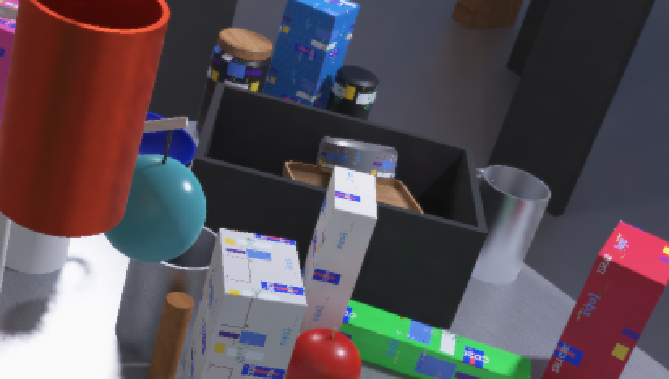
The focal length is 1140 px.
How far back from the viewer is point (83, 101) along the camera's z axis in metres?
0.49

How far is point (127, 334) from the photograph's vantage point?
1.01 metres

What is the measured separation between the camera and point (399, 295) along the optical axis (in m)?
1.17

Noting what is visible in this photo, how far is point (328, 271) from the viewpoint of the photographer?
1028mm

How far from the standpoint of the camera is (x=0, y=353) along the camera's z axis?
96.1 cm

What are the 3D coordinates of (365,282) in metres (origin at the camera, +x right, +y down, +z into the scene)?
(0.032, 0.095, 1.167)

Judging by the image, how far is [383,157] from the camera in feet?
3.97

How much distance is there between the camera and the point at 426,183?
4.356 feet

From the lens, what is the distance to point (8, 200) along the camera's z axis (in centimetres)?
52.6

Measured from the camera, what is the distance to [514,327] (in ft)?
4.04

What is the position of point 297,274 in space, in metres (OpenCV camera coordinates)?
(-0.029, 0.066, 0.882)

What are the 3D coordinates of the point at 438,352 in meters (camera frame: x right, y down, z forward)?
(0.099, 0.155, 1.082)
